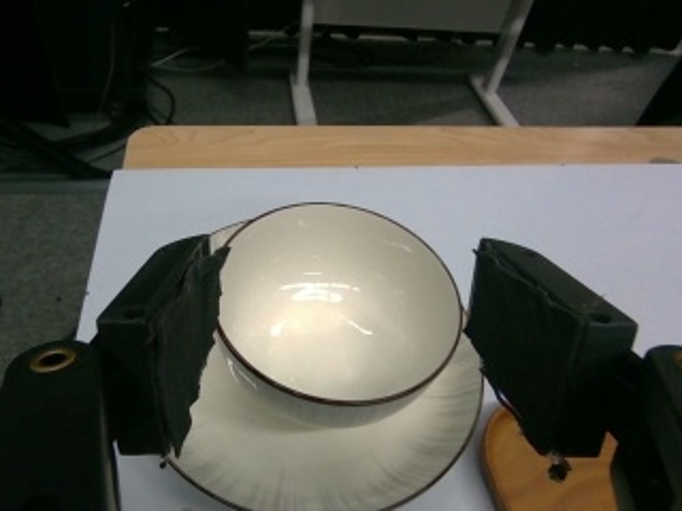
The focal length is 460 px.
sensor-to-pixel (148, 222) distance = 32 centimeters
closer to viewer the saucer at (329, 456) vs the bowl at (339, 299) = the saucer
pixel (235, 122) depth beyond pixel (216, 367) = 125 centimeters
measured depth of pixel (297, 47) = 191 centimeters
